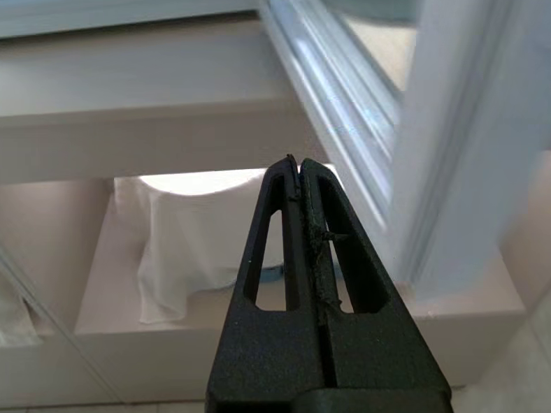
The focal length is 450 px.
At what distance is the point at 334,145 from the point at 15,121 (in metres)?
0.326

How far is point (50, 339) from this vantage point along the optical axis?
2.726ft

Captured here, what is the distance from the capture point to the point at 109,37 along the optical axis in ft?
1.718

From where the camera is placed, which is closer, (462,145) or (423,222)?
(462,145)

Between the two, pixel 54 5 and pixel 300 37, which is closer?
pixel 300 37

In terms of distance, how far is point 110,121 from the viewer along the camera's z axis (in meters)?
0.450

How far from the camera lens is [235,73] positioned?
46.8 cm

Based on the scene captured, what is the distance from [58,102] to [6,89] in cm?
6.8

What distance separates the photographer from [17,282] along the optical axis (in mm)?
684

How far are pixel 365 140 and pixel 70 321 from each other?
28.27 inches

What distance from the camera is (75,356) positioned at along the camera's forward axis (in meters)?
0.887

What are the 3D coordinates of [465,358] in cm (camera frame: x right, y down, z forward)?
(40.8, 32.8, 99.2)

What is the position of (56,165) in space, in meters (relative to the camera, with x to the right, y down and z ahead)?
(-0.243, -0.045, 0.493)

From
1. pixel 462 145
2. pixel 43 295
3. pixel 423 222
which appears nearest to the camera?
pixel 462 145

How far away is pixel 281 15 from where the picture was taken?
17.09 inches

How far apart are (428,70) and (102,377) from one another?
3.284ft

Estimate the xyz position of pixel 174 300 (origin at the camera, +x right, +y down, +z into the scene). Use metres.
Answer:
(-0.186, 0.171, 0.829)

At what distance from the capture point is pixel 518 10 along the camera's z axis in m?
0.145

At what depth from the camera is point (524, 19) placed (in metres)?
0.146

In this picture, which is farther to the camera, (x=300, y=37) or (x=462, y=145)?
(x=300, y=37)

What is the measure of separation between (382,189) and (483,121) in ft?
0.327

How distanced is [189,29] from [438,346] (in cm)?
77.1

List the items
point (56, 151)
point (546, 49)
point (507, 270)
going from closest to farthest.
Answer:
1. point (546, 49)
2. point (56, 151)
3. point (507, 270)
